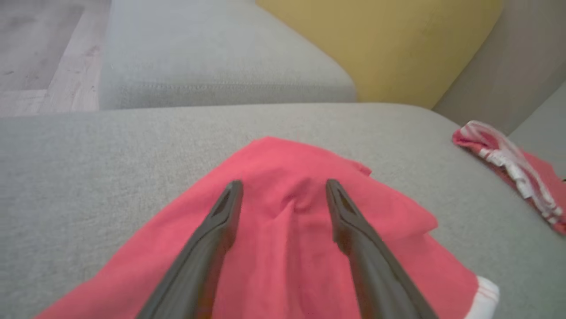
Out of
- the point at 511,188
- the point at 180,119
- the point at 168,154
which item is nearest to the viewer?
the point at 168,154

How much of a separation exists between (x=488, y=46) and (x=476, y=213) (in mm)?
657

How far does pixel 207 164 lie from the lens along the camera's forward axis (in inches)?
7.14

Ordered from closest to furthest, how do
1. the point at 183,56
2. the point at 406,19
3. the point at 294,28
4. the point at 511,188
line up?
the point at 511,188 < the point at 183,56 < the point at 406,19 < the point at 294,28

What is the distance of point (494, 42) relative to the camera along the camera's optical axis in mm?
578

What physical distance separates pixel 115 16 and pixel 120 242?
2.122 feet

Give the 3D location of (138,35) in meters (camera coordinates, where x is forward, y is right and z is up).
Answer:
(0.414, -0.287, 0.265)

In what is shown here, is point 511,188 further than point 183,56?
No

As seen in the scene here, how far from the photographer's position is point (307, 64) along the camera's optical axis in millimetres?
565

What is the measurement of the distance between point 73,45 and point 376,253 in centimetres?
157.8

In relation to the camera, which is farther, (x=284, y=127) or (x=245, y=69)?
(x=245, y=69)

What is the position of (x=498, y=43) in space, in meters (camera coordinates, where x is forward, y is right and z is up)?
(0.571, 0.608, 0.356)

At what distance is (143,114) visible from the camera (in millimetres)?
213

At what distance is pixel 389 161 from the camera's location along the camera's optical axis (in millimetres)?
267

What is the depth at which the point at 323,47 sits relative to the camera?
70.7 cm

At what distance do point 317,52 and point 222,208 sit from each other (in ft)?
2.34

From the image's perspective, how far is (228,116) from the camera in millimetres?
246

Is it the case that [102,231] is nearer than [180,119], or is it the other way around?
[102,231]

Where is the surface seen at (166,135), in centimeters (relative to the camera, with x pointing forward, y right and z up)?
(19.7, -10.8, 3.1)

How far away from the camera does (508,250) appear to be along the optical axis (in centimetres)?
21.0

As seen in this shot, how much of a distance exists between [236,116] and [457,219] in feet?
0.87

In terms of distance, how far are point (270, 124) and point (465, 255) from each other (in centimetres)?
23.1

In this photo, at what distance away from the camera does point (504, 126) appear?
59.5 cm
